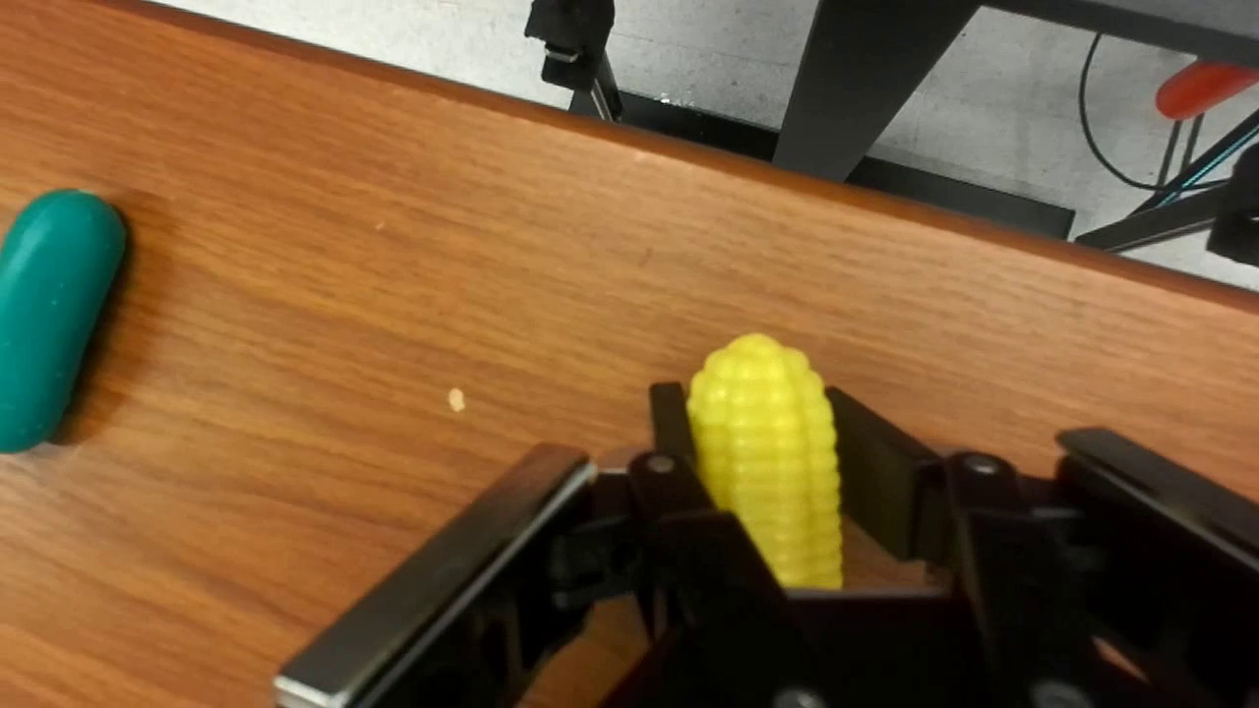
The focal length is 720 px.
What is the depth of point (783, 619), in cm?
8.1
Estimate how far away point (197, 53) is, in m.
0.20
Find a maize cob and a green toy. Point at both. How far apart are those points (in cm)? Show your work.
Maize cob: at (772, 462), depth: about 14.4 cm
Green toy: at (49, 315), depth: about 18.9 cm
Gap in the image plane: about 18.3 cm
Depth gap = 18.9 - 14.4 = 4.5 cm
Straight-line distance = sqrt(gap in the image plane^2 + depth gap^2) = sqrt(18.3^2 + 4.5^2) = 18.8 cm
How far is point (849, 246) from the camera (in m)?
0.17
